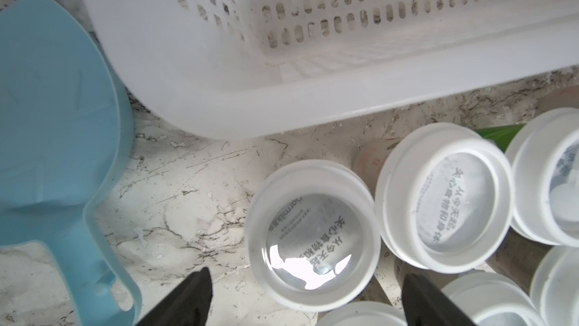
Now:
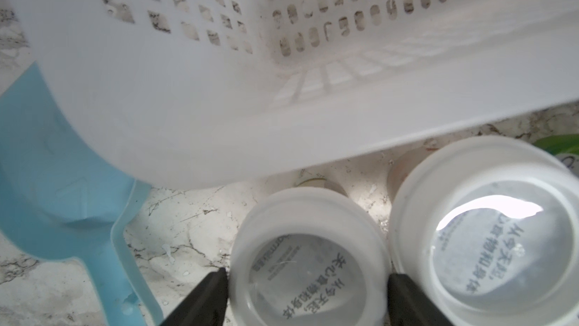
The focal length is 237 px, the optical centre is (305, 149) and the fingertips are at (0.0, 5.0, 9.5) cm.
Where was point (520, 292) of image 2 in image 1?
[464, 237]
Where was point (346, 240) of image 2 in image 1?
[352, 200]
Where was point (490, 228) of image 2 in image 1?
[444, 191]
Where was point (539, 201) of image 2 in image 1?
[474, 167]
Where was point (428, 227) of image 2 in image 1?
[413, 191]
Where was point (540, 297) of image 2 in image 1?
[475, 239]
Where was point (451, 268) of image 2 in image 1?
[423, 225]
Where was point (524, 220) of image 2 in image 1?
[464, 183]
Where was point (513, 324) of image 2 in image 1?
[460, 260]
